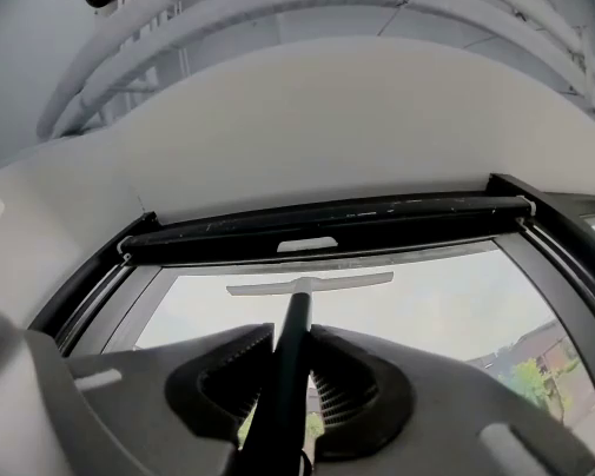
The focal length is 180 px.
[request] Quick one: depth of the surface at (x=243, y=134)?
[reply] The depth is 29.6 centimetres.
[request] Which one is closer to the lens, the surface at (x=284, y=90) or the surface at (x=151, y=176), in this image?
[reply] Should be the surface at (x=284, y=90).
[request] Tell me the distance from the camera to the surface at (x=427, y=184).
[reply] Roughly 31.8 centimetres.
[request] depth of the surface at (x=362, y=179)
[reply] Around 32.9 centimetres.
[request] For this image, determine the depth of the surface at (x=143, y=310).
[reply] Maybe 29.2 centimetres.
